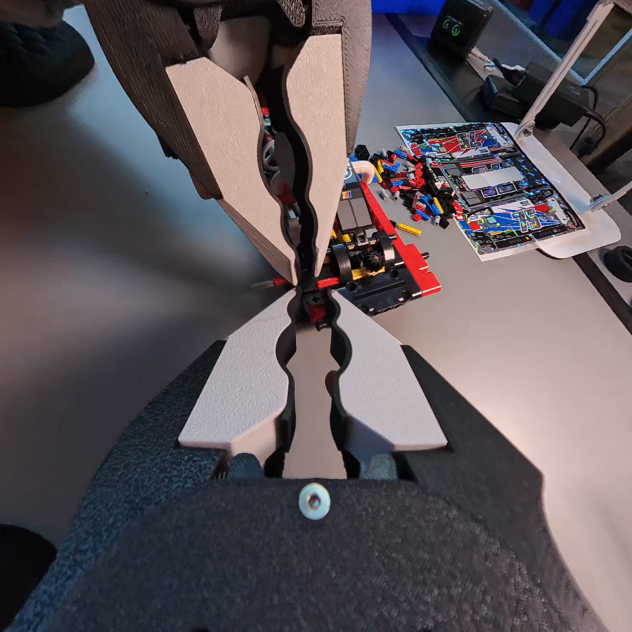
Q1. Where along the depth axis is the spot at pixel (604, 34), counting from the camera?
A1. around 3248 mm

Q2. Where along the depth axis is the spot at pixel (169, 351), counting from the camera?
A2. around 167 mm

Q3. Where along the depth axis is the spot at pixel (499, 339), counting from the camera?
A3. around 228 mm

Q4. Where along the depth axis is the spot at pixel (425, 221), counting from the camera?
A4. around 271 mm

